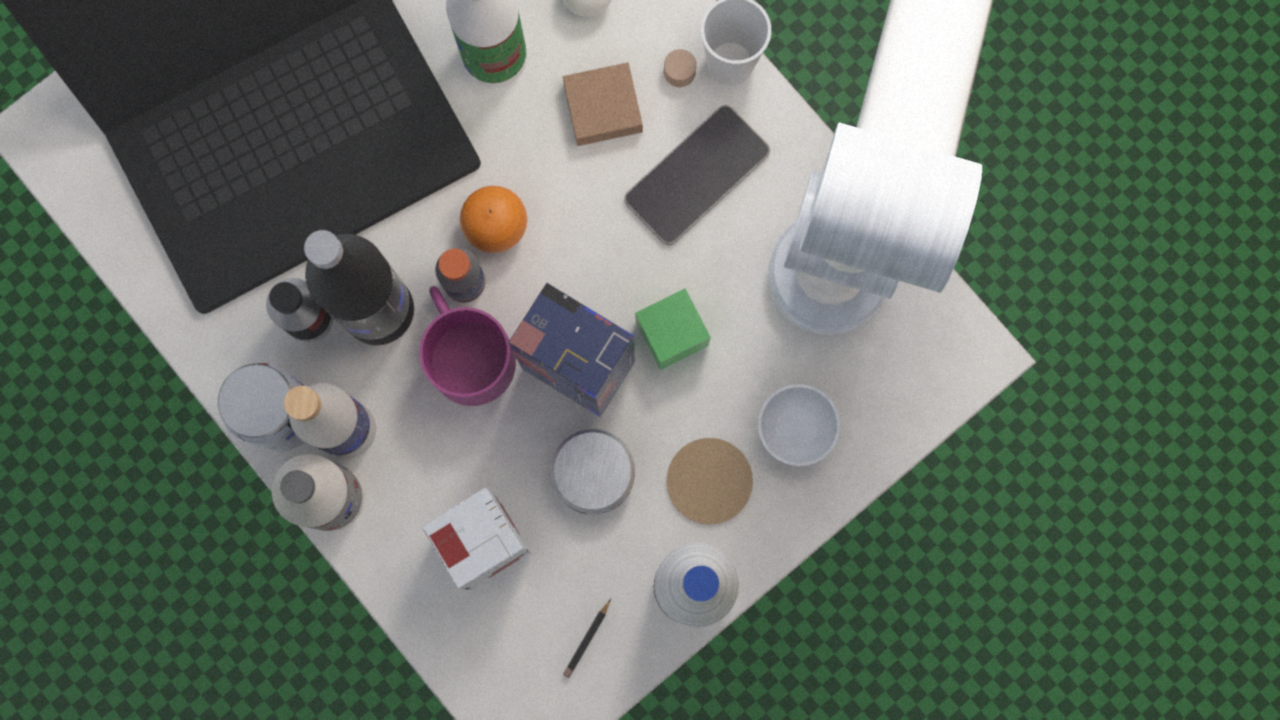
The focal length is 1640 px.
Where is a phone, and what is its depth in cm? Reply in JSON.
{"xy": [697, 175], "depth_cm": 171.8}
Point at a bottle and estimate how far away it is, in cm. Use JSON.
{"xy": [330, 420], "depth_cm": 151.8}
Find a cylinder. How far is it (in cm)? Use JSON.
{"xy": [680, 68], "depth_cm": 171.9}
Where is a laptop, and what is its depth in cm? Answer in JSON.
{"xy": [255, 122], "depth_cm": 172.3}
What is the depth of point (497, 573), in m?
1.66
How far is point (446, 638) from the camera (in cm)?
165.7
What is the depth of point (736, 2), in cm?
165.4
